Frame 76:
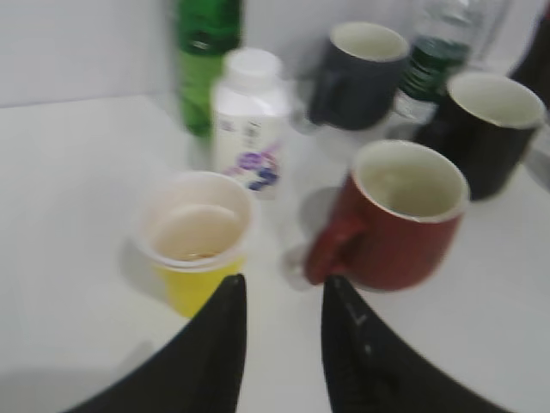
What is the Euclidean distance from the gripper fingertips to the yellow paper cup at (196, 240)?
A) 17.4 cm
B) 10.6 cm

A

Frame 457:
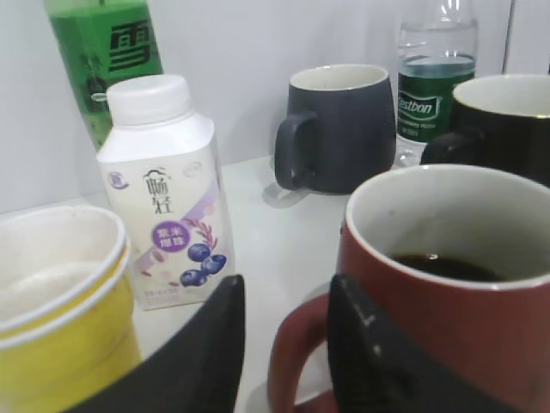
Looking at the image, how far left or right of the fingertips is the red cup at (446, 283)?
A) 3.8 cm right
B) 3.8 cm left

A

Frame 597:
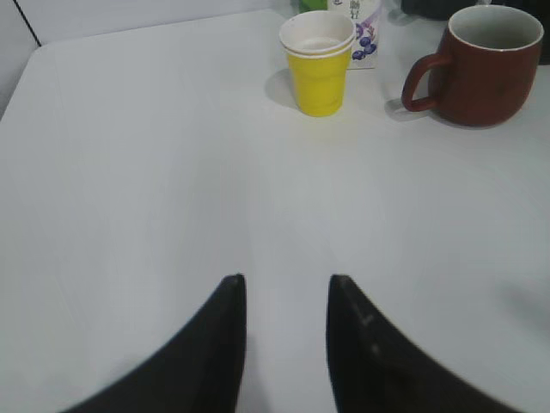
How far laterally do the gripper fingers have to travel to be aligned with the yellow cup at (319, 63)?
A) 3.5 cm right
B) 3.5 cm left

A

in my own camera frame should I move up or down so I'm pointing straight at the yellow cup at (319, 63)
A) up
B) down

A

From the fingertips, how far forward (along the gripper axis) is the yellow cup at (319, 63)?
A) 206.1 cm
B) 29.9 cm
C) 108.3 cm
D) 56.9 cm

B

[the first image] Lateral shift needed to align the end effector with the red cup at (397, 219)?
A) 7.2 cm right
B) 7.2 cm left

A

